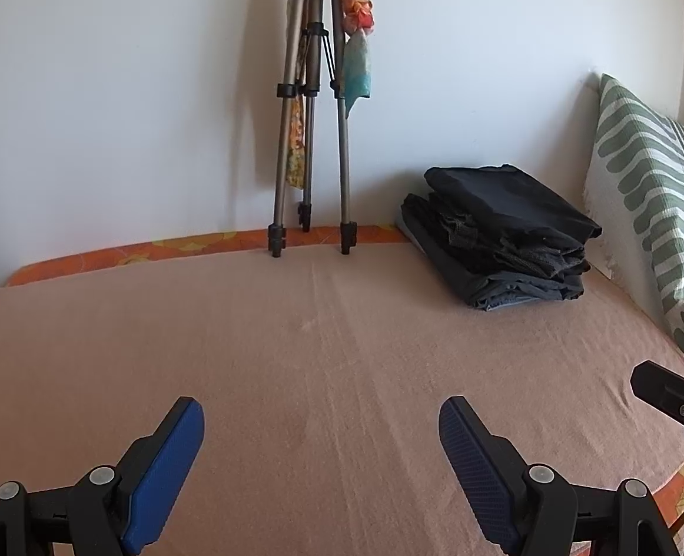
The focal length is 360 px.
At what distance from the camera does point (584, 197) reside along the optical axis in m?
0.672

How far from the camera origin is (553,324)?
446 mm

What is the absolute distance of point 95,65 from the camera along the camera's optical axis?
39.6 cm

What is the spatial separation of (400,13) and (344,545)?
2.222 feet

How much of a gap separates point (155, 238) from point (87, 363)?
310 millimetres

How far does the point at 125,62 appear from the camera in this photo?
1.352ft

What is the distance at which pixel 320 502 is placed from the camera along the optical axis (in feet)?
0.769

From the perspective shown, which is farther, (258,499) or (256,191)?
(256,191)

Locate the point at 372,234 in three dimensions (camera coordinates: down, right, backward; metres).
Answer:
(-0.075, 0.054, -0.630)

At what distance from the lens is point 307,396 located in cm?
32.4

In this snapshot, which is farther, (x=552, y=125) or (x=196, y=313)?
(x=552, y=125)

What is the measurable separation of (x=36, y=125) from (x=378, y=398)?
0.668 meters

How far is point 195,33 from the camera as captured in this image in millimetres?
422

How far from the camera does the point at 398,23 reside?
48.0 cm

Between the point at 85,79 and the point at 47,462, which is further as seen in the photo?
the point at 85,79

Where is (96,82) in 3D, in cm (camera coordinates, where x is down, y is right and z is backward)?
(-31.8, -37.6, -41.2)

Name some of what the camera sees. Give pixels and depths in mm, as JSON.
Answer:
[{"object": "blanket", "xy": [270, 360], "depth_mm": 361}]

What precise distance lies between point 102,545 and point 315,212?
614mm
